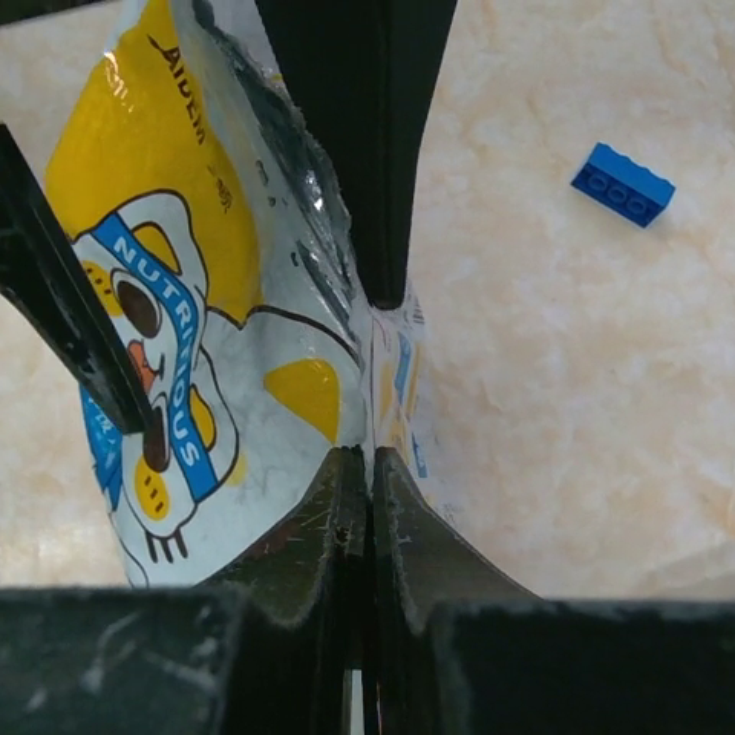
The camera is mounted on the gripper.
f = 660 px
The longest side of the blue brick is approximately 64 millimetres.
The real-world width of the blue brick is close to 36 millimetres.
The blue brick is at a depth of 456 millimetres.
